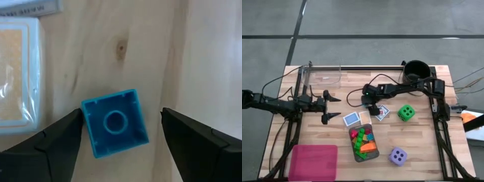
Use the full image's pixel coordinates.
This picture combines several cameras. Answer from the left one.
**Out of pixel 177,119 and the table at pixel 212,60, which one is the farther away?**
the table at pixel 212,60

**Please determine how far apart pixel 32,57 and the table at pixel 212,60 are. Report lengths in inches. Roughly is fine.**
6 inches

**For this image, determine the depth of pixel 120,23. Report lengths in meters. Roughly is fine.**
0.13 meters

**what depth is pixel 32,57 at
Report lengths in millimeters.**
97 millimeters

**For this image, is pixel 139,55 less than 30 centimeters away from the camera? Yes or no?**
yes

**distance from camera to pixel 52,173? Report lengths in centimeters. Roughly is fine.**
6 centimeters

